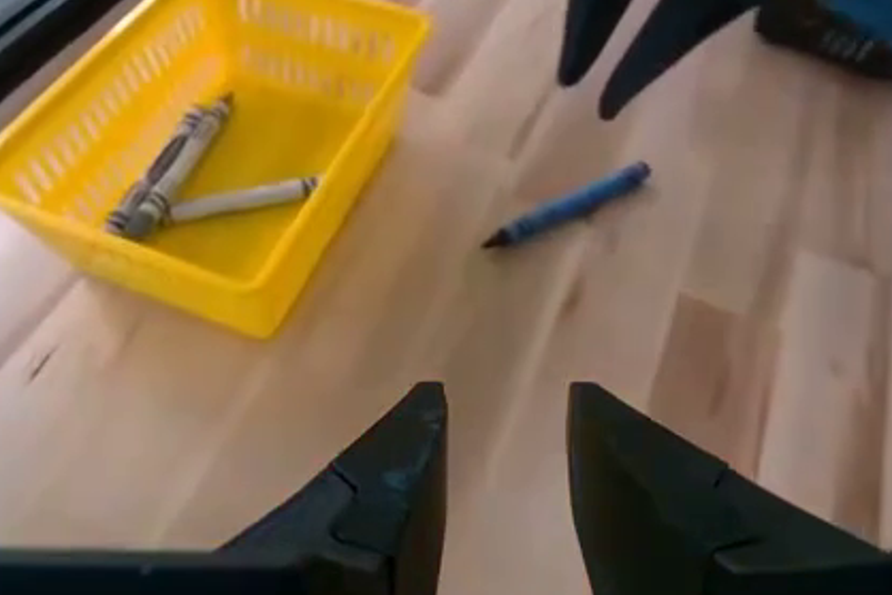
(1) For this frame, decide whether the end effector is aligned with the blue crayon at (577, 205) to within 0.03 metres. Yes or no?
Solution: No.
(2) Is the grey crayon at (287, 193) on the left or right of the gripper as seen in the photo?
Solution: left
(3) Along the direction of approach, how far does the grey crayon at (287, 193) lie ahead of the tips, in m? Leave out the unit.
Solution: 0.193
